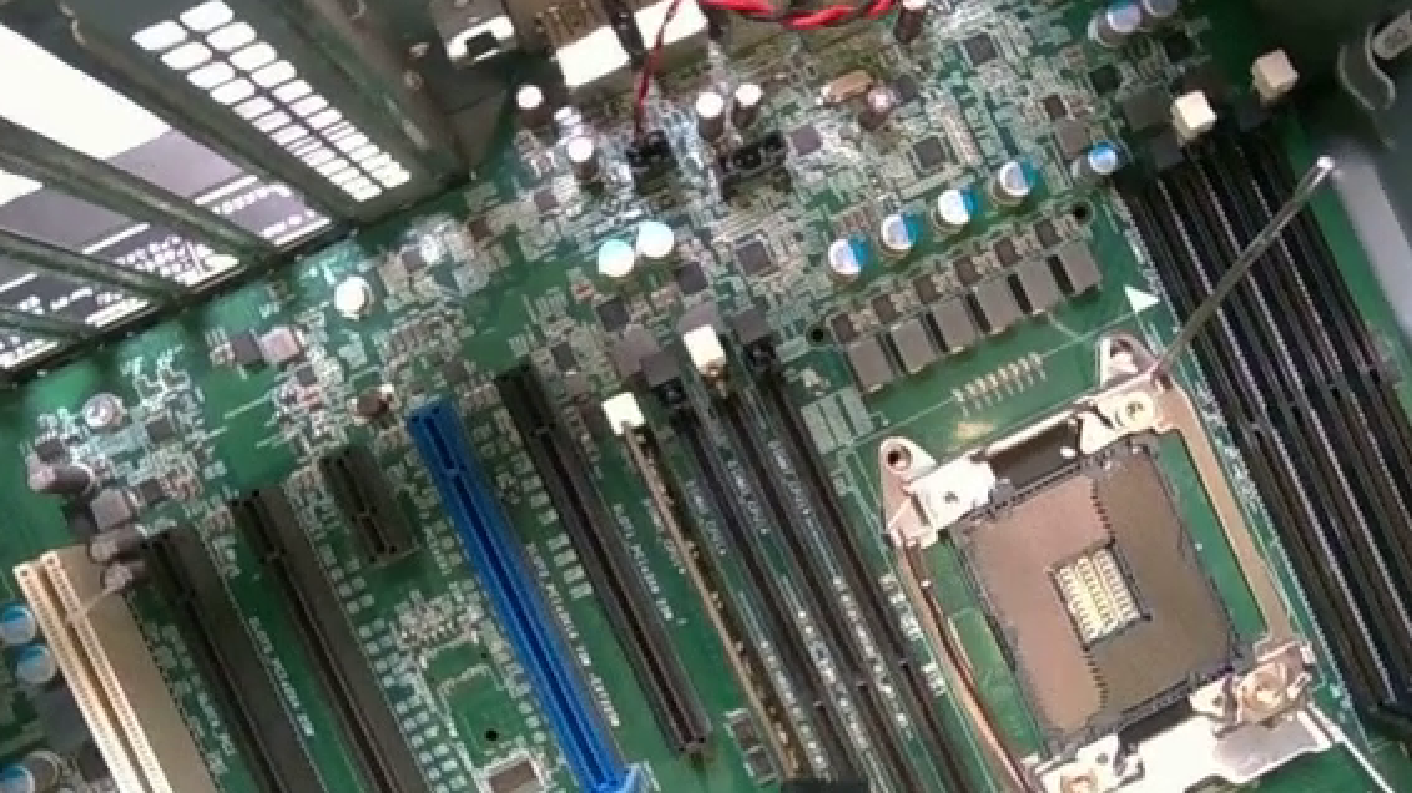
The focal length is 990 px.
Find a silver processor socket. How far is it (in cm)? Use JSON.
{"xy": [1098, 592], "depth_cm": 22.3}
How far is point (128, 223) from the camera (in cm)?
18.3
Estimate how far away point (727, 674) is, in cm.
21.9
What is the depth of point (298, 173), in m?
0.176
